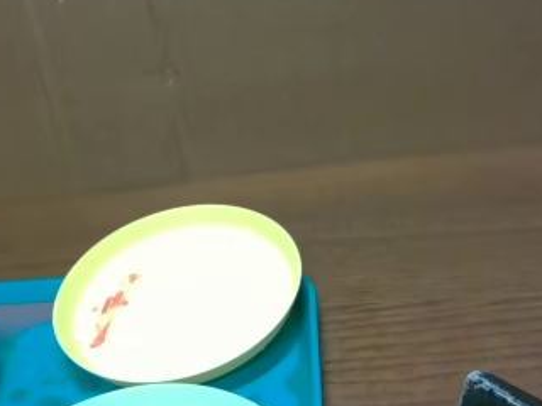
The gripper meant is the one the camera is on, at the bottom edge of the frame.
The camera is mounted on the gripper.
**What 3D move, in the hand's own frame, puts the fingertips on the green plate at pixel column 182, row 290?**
Left 0.009 m / down 0.170 m / forward 0.286 m

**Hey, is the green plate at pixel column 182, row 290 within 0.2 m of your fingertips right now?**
No

